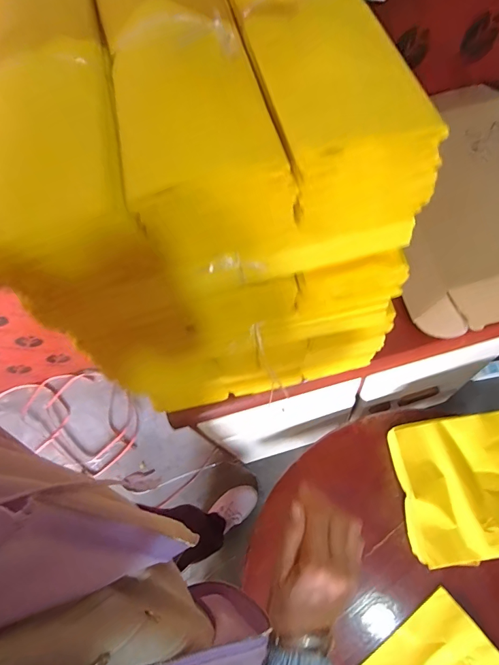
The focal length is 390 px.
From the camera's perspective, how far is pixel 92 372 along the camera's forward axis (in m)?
1.552

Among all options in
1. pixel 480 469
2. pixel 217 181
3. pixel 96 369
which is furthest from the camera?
pixel 96 369

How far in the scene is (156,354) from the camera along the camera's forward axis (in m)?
0.482

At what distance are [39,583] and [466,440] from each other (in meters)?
0.751

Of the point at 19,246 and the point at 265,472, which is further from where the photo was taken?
the point at 265,472

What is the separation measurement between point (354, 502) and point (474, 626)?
32.4 centimetres

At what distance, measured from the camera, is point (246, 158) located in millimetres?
313

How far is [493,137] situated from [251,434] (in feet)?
2.511

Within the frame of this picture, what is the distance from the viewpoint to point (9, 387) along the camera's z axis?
151.1 cm

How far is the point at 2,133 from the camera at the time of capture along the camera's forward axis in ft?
1.218

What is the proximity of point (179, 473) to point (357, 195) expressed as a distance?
122.3 centimetres

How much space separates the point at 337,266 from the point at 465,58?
65.3 cm

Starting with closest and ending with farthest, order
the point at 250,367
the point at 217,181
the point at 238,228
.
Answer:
1. the point at 217,181
2. the point at 238,228
3. the point at 250,367

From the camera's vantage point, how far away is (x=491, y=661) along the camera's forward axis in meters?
0.586

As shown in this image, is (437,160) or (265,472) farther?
(265,472)

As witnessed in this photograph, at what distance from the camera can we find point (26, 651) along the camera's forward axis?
0.559ft

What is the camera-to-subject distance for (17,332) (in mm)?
1259

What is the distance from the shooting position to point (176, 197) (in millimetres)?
316

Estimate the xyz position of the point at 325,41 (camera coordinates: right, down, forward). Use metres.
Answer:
(0.064, -0.226, 0.349)

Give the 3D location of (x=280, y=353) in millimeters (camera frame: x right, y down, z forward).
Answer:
(44, 34, 533)

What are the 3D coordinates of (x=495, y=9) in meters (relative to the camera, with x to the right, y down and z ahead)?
(0.423, -0.539, 0.712)

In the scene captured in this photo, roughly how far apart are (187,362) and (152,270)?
172mm

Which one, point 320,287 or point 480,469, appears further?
point 480,469
